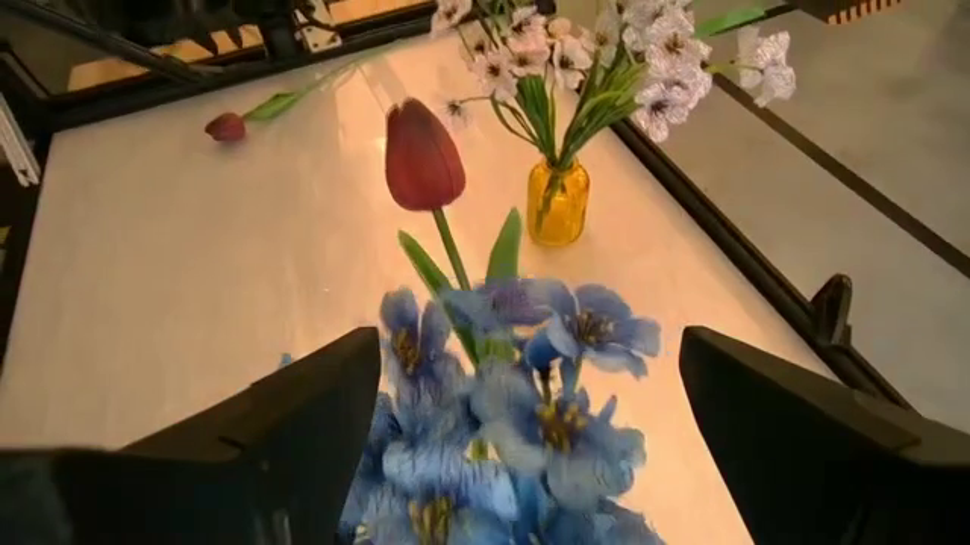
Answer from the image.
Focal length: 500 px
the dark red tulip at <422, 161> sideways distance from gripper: left 36 mm
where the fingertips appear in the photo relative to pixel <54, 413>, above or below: above
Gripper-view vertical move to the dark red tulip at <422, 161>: up
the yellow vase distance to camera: 512 mm
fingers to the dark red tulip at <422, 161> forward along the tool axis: 114 mm
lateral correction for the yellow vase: right
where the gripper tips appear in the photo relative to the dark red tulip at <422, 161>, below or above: below
